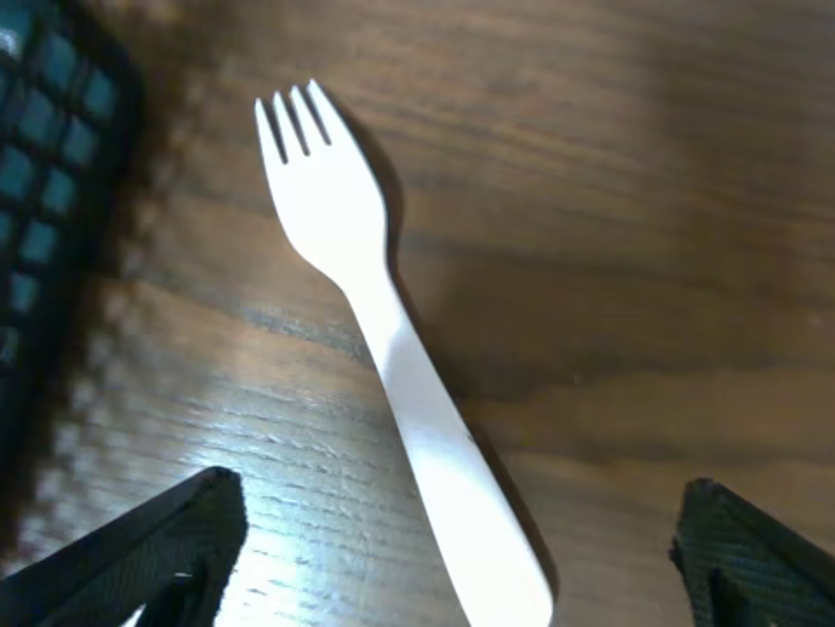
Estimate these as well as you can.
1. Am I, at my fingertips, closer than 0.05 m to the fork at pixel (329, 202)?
no
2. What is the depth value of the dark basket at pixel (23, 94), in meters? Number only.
0.106
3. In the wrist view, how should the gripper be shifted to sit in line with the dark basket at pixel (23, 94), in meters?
0.083 left; 0.064 up
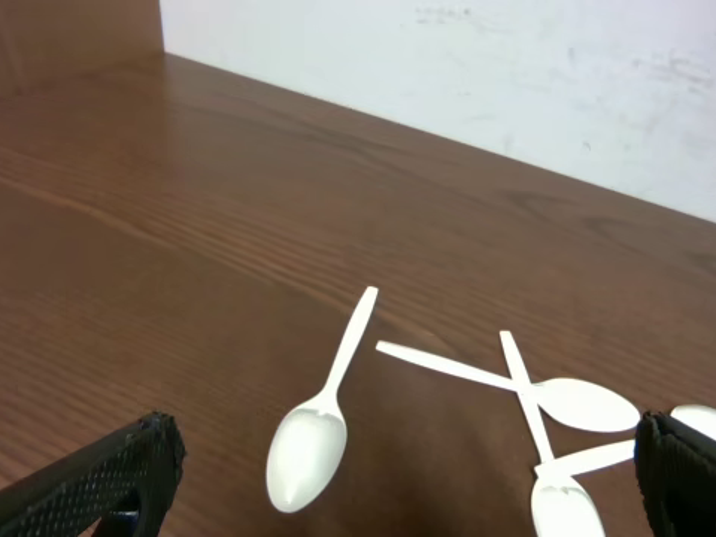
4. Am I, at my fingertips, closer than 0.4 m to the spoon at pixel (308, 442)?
yes
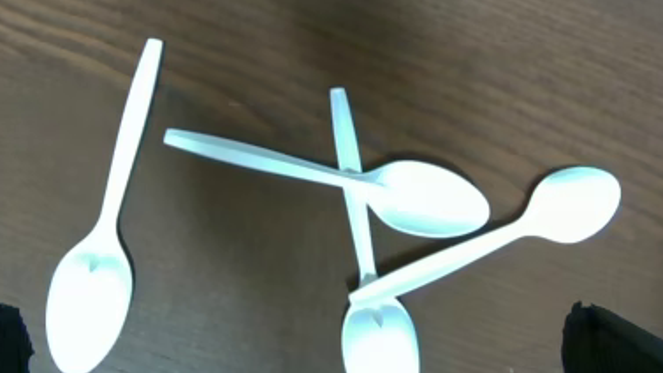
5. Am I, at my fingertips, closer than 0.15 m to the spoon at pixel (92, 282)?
no
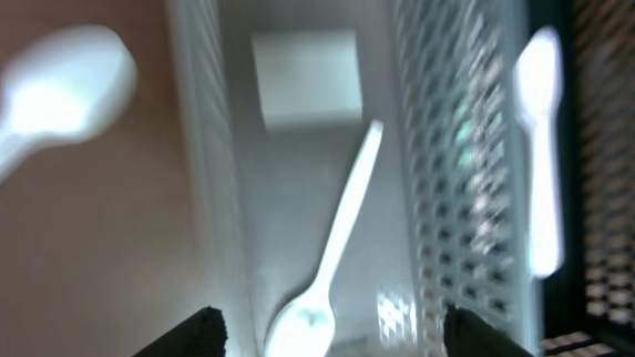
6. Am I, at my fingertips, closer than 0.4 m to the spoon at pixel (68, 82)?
yes
